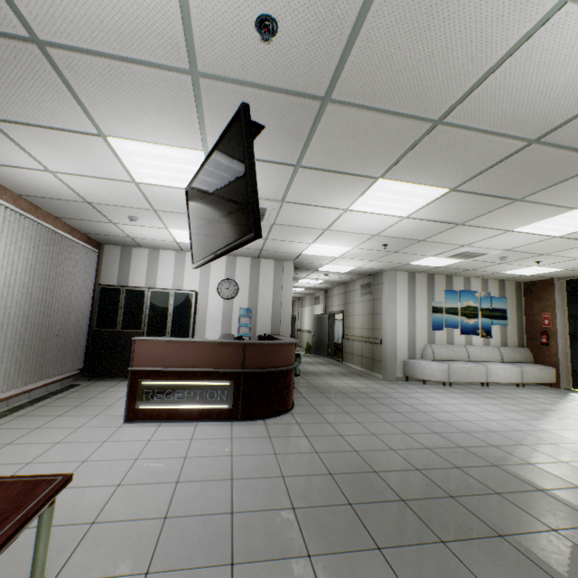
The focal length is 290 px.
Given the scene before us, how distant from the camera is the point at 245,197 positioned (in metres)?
1.90

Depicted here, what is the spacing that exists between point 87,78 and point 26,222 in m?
3.55

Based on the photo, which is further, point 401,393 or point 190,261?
point 190,261

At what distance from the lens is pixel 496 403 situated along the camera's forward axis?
6.35 metres

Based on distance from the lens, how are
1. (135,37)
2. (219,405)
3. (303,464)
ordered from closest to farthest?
(135,37) → (303,464) → (219,405)

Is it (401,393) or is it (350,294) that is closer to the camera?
(401,393)

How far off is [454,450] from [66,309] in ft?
23.2

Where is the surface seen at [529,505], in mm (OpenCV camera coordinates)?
(2167, 1947, 2602)

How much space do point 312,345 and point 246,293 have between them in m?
7.67

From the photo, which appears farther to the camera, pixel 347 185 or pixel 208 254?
pixel 347 185

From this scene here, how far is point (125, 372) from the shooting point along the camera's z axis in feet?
22.0

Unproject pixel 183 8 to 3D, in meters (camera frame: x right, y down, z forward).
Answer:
(-0.61, -1.63, 1.68)

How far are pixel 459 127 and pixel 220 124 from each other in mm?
2128

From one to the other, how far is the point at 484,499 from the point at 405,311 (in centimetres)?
658

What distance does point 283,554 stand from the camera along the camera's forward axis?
1916 mm

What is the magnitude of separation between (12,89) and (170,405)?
383cm

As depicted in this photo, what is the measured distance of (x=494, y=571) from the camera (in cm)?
186

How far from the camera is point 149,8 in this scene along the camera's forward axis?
5.50 feet

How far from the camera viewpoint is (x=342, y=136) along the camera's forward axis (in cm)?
273

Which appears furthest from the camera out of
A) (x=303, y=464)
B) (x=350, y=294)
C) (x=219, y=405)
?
(x=350, y=294)

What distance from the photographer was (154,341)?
4266 millimetres

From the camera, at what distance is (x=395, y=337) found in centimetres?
867

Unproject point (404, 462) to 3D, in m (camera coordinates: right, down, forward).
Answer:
(1.32, 1.99, 3.31)
